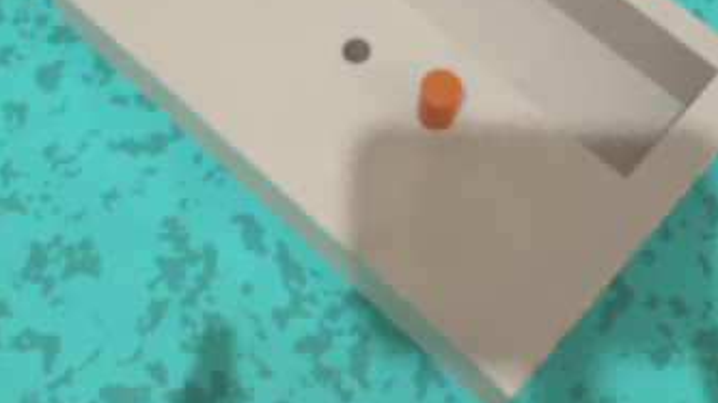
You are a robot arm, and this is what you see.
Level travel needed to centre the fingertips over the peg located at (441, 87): 8cm
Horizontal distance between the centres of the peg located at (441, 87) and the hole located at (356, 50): 2cm
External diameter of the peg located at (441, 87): 1cm
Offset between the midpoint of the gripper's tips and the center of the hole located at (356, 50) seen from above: 9cm
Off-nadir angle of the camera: 19 degrees
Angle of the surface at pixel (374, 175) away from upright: 90 degrees
